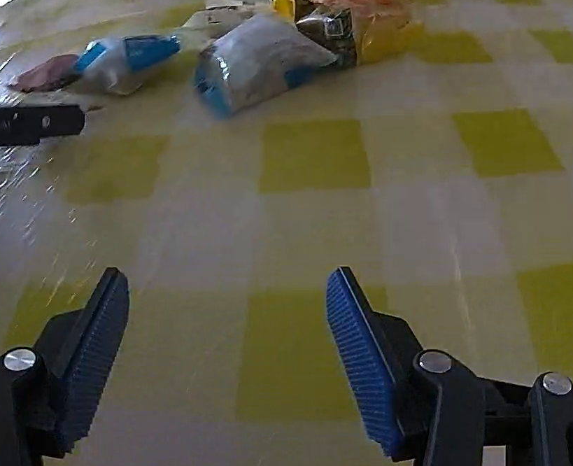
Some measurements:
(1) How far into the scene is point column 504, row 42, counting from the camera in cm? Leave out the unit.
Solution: 28.5
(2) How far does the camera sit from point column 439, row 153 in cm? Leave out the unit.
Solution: 21.7
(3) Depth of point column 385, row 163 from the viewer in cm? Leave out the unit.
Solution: 21.6
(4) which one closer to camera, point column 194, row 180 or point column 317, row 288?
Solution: point column 317, row 288
